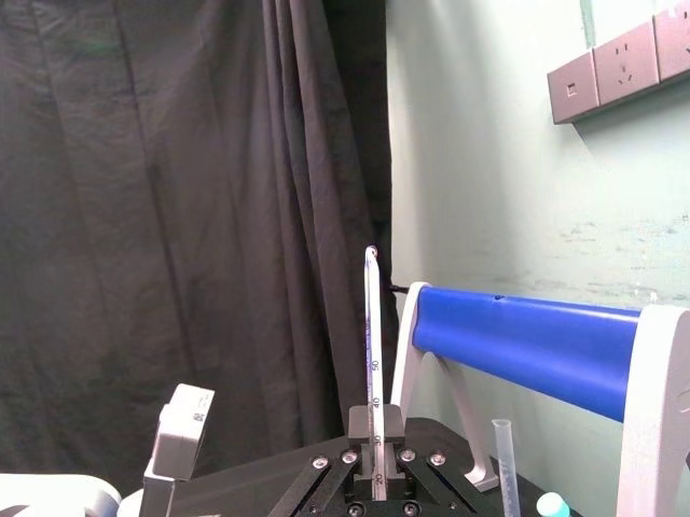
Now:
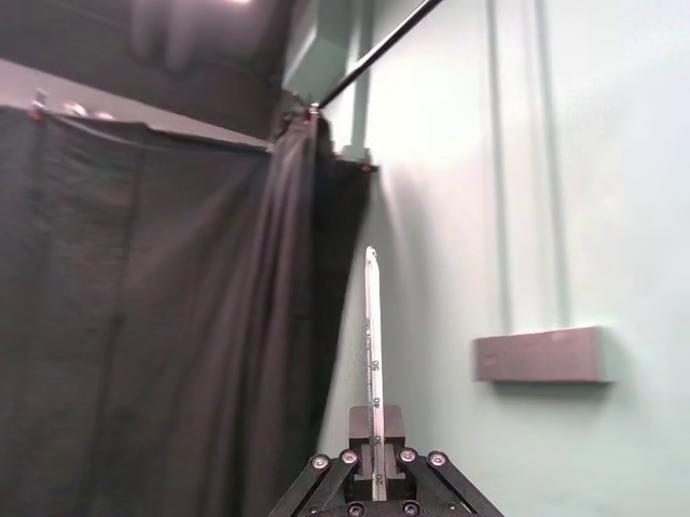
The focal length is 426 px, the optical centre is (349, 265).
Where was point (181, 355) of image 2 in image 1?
[226, 193]
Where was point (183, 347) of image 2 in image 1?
[226, 184]
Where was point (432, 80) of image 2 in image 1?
out of view
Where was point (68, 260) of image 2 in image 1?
[80, 120]
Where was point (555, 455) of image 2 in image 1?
[665, 178]
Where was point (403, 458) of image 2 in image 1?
on the gripper
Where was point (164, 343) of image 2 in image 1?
[205, 184]
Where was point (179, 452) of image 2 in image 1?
[253, 284]
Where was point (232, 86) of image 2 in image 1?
out of view
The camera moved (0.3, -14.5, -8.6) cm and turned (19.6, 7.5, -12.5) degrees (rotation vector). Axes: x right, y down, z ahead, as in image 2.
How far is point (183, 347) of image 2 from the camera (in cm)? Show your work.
Match in image 1: (226, 184)
Lens distortion: small
With the camera's turn undone = (226, 184) rotated by (-19.6, -7.5, 12.5) degrees = (171, 298)
Shift in y = 298 - 347 = -49 px
Pixels from centre = 298 - 265 = 33 px
Depth = (focal length · move down - pixels from centre · move ahead) / shift = (426 · (-14.5) - 33 · (-8.6)) / (-49) = (-6177 - (-283.8)) / (-49) = -5893.2 / (-49) = 120.3 cm
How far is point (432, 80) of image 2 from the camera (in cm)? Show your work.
Match in image 1: out of view, so can't triangulate
Depth ≈ 126.0 cm
